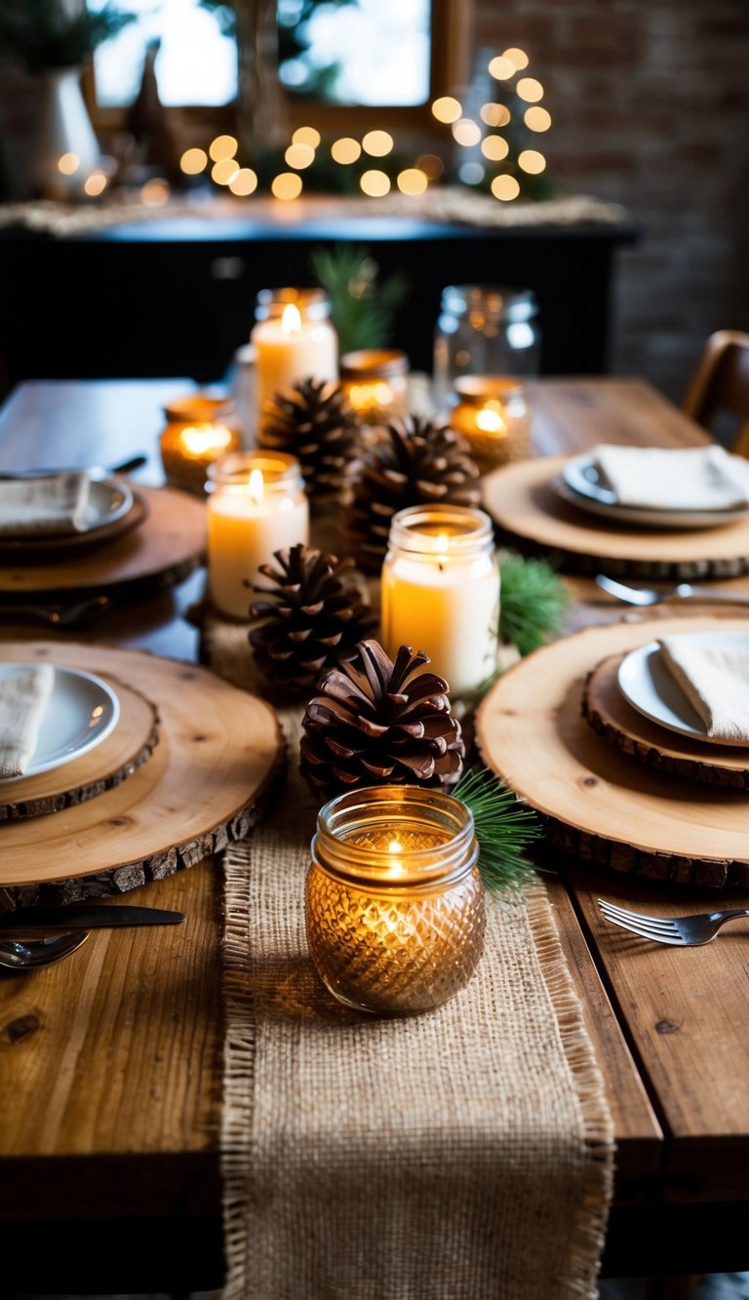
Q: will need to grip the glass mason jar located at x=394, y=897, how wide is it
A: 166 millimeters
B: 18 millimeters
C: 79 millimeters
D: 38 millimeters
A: C
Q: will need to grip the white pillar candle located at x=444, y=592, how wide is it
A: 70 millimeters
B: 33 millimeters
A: A
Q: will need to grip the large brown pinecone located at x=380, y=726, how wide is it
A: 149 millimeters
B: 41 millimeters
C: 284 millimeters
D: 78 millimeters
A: D
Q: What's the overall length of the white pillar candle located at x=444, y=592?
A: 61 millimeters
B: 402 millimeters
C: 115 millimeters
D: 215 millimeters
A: C
